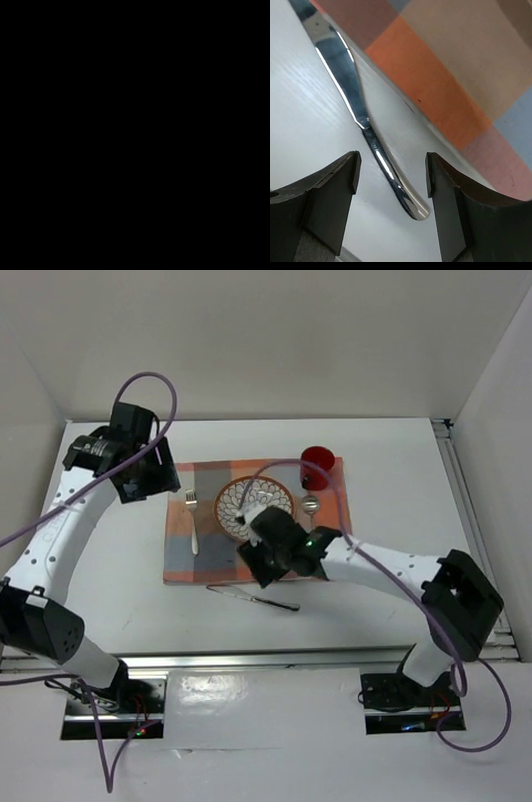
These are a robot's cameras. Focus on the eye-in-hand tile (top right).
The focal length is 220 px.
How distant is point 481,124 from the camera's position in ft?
0.541

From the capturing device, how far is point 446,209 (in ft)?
0.303

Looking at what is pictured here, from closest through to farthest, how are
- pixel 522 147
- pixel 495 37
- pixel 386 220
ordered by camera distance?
pixel 495 37 < pixel 522 147 < pixel 386 220

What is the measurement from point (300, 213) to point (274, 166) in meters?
0.153

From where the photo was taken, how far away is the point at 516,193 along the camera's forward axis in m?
0.186

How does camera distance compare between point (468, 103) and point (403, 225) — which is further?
point (403, 225)

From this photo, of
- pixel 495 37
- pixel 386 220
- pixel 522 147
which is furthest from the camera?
pixel 386 220

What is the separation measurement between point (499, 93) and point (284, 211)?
0.152 m

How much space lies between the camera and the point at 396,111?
0.174 meters

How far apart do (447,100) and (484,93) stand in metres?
0.027

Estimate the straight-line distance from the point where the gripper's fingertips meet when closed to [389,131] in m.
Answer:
0.035

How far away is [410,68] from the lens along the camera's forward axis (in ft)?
0.498

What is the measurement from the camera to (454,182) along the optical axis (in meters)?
0.090

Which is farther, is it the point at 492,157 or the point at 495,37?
the point at 492,157

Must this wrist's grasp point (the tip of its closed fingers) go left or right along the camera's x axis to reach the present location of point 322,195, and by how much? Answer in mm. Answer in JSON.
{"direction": "left", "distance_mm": 26}

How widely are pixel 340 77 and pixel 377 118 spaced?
4.3 cm

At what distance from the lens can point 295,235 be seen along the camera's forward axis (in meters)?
0.066

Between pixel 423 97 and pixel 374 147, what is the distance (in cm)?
6.2

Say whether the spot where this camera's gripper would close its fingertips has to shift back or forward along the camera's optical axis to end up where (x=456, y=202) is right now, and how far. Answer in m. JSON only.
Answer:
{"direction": "back", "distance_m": 0.074}

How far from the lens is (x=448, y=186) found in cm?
8.9

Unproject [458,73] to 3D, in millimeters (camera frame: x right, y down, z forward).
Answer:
(41, -41, 153)

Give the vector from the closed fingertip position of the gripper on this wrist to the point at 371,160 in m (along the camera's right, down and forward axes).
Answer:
(-0.020, 0.008, 0.041)

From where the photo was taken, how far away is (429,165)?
14.4cm

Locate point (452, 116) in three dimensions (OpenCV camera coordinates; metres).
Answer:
(0.039, -0.011, 0.163)

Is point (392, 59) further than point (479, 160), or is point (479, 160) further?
point (479, 160)

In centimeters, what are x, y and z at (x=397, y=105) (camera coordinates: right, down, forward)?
(-0.3, -2.0, 17.2)

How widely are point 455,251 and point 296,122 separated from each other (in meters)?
0.157
